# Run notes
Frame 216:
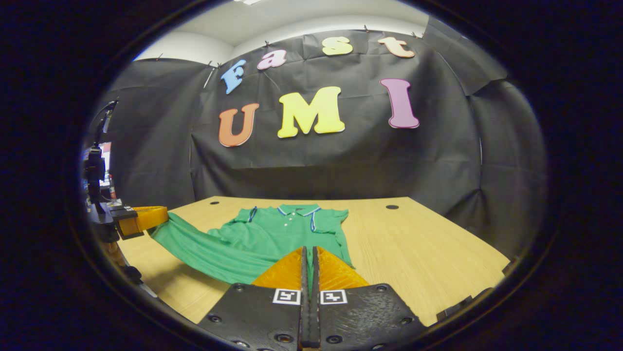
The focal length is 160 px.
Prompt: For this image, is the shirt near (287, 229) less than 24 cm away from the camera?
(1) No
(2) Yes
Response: (1) No

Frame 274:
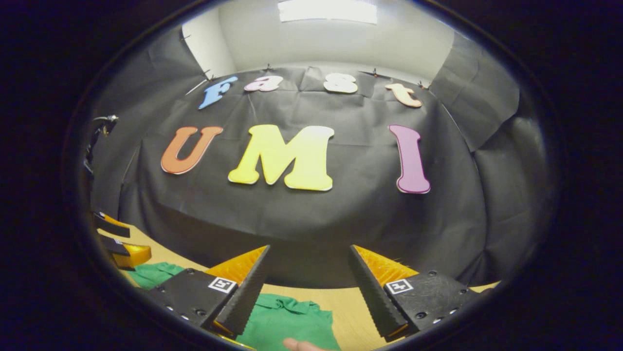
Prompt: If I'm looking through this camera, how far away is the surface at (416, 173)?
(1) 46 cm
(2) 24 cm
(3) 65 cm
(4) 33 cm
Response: (1) 46 cm

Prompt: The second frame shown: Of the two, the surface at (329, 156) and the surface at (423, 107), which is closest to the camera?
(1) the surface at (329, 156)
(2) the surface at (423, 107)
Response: (1) the surface at (329, 156)

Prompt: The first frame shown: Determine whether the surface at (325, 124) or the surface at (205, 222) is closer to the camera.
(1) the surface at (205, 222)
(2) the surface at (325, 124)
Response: (1) the surface at (205, 222)

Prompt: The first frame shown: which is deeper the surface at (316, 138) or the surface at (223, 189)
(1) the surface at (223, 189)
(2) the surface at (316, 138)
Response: (1) the surface at (223, 189)

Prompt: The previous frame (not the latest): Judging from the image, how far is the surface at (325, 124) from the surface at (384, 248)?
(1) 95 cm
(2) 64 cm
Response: (2) 64 cm

